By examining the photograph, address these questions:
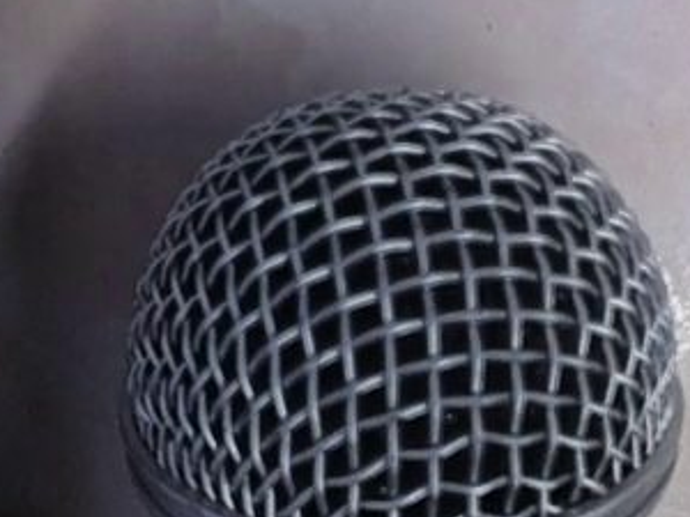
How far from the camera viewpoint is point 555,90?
0.090m

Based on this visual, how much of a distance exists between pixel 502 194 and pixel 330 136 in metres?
0.015

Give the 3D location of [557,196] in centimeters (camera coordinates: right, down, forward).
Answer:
(1.8, -0.5, 6.6)

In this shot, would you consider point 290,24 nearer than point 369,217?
No

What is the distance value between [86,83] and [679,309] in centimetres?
7.9

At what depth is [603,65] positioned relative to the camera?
0.089 meters

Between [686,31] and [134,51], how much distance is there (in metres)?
0.065

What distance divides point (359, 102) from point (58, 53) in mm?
43

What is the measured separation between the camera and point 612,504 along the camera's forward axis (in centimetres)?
6.2

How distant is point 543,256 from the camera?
62 millimetres

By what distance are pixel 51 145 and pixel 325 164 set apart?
0.047 meters

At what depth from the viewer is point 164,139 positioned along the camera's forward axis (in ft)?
0.310

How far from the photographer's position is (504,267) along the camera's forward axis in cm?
6.1

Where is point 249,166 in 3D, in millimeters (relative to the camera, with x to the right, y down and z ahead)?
(-8, -8, 68)

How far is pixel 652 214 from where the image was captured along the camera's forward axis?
0.308ft

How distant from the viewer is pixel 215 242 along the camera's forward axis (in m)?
0.066

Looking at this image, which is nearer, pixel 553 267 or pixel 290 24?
pixel 553 267

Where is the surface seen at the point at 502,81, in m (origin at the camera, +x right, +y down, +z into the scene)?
(0.018, -0.020, 0.090)

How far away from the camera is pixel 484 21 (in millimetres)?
88

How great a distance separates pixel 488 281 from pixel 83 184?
0.189 feet
